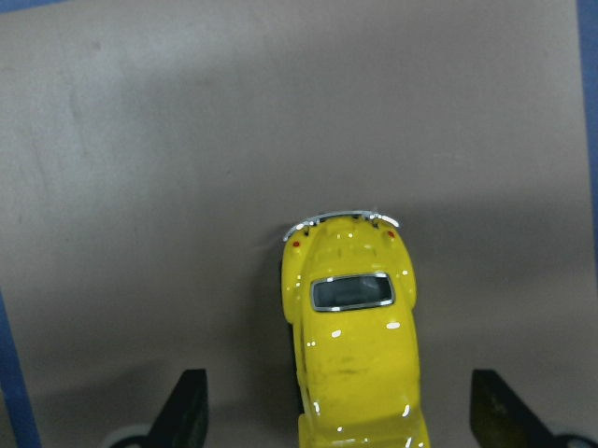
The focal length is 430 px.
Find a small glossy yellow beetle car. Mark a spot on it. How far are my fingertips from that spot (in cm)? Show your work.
Where the fingertips would meet: pixel (335, 380), depth ≈ 16.0 cm
Small glossy yellow beetle car: pixel (349, 291), depth ≈ 13.9 cm
Forward = object depth - fingertip depth = 13.9 - 16.0 = -2.1 cm
Right of the fingertips ≈ 0.3 cm
Down from the fingertips ≈ -3.6 cm
Distance = √(forward² + right² + down²) = √((-2.1)² + 0.3² + (-3.6)²) = 4.2 cm
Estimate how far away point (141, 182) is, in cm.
16.5
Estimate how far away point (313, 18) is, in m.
0.157
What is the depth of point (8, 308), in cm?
17.2
